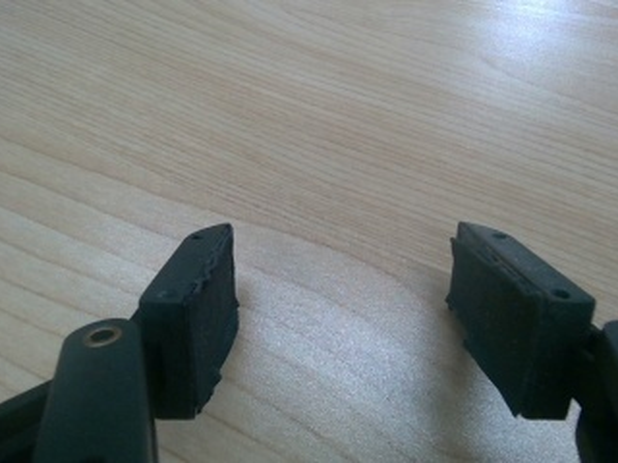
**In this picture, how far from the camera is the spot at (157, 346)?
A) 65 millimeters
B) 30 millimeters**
A)

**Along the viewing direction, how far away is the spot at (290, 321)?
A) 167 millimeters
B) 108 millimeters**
B)

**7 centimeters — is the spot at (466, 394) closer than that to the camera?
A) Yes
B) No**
B)

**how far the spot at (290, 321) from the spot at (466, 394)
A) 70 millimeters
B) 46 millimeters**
B)

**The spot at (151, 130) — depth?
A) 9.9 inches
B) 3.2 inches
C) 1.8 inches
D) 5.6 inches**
D)

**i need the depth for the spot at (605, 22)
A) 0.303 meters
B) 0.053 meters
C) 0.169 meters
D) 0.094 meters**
C)

